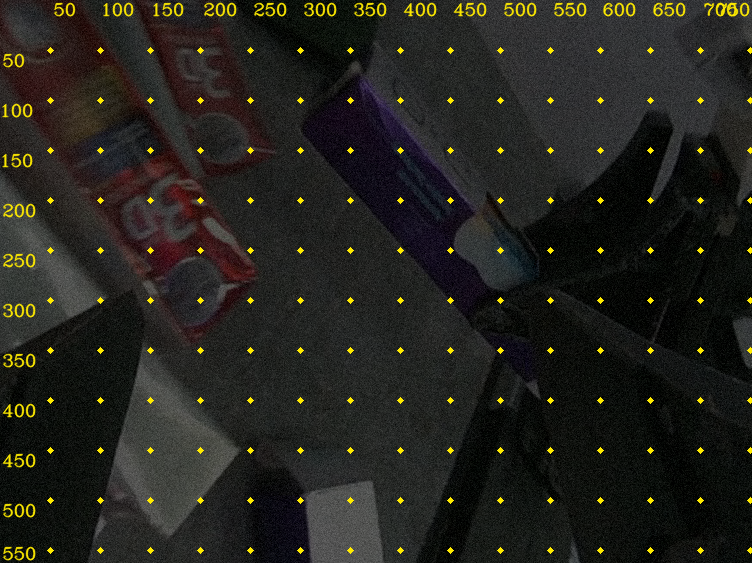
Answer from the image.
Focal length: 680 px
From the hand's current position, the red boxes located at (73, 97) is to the left.
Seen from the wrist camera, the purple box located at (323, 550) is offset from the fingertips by 0.6 centimeters to the left.
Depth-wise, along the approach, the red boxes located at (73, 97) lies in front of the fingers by 13.5 centimeters.
